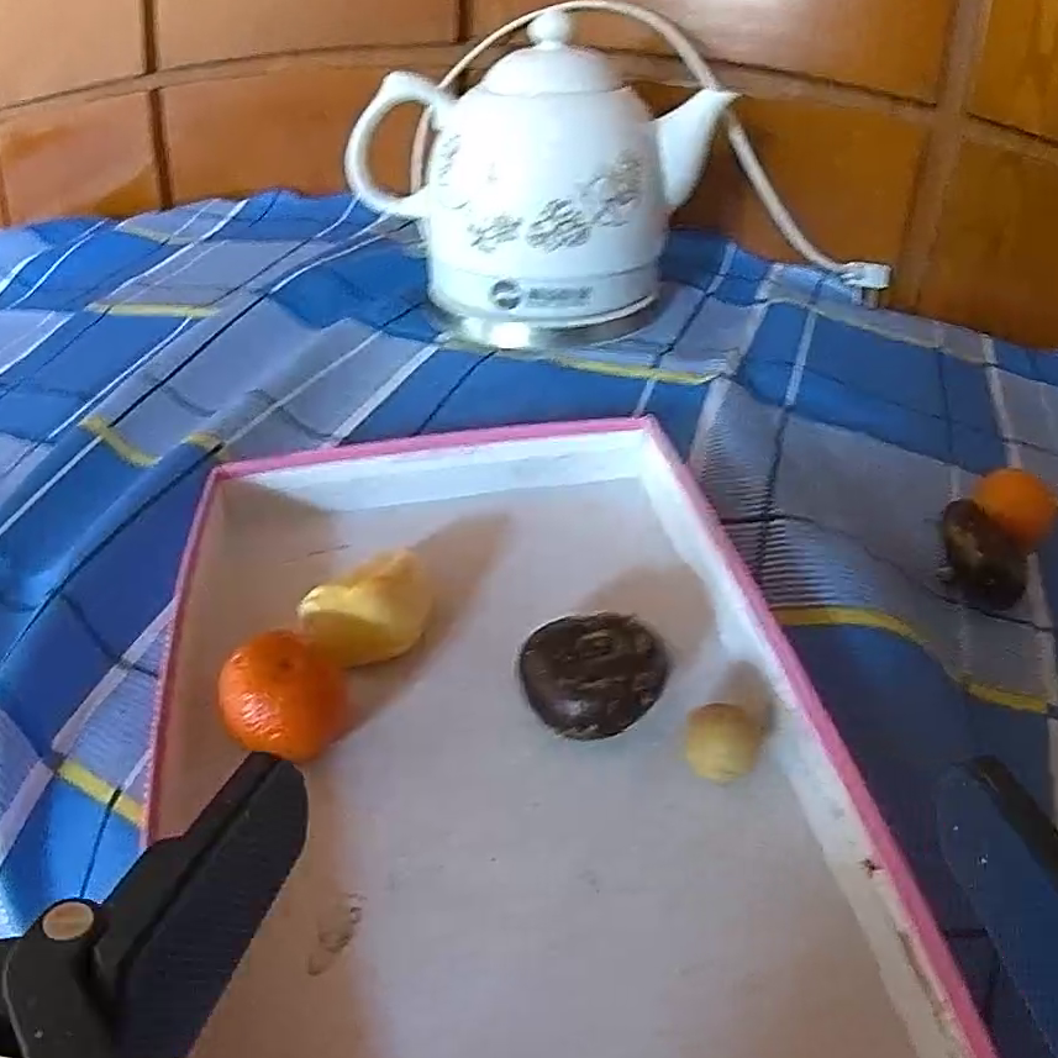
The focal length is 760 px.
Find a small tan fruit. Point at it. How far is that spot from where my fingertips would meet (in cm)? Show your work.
Where the fingertips would meet: pixel (619, 733), depth ≈ 13.1 cm
Small tan fruit: pixel (720, 735), depth ≈ 21.5 cm
Ahead = object depth − fingertip depth = 21.5 − 13.1 = 8.4 cm
Right of the fingertips ≈ 2.9 cm
Down from the fingertips ≈ 2.4 cm
Total distance = √(ahead² + right² + down²) = √(8.4² + 2.9² + 2.4²) = 9.2 cm
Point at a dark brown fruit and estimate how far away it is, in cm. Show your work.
Position in the image: (589, 674)
Opposite edges: (520, 687), (668, 665)
Size in the image = √((668 − 520)² + (687 − 665)²) = 150 px
True size ≈ 4.5 cm
Depth = focal length × true size ÷ size in the image = 760 × 4.5 ÷ 150 = 22.8 cm
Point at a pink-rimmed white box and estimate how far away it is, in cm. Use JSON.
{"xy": [554, 1009], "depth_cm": 16.3}
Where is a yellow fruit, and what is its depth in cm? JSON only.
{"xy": [363, 619], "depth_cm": 22.8}
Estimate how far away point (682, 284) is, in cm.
52.4
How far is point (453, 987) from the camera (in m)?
0.17
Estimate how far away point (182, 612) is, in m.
0.22
